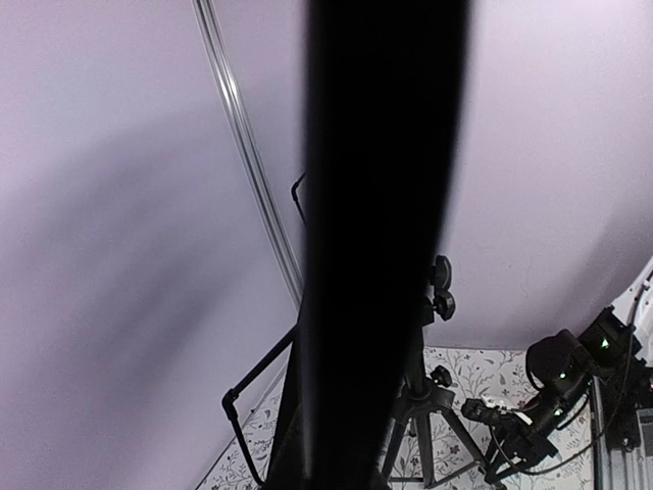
1. How far is the point at column 146, row 143 away from the point at column 532, row 81? Give it in cm.
67.6 cm.
2. Compare the depth of the point at column 532, row 81 and the point at column 476, row 420. Which is farther?
The point at column 532, row 81.
3. Along the viewing direction, how far away is the point at column 568, row 312? Give it in cm.
63.2 cm.
4. Which of the point at column 120, row 259 or the point at column 561, row 409 is the shorter distance from the camera?
The point at column 561, row 409.
5. Q: distance between the point at column 120, row 259 and the point at column 568, row 312? Give it in cm.
89.3 cm.
6. Tell me if the point at column 249, row 17 is beyond 26 cm from the camera. Reply YES or NO.
YES.
7. Tell me the distance from the viewpoint to the point at column 146, row 143. Give it in cm.
53.9 cm.
8. Not the pixel distance, the real one: how far is the point at column 476, row 420 from the point at column 561, row 409? Give it in cm.
12.1 cm.
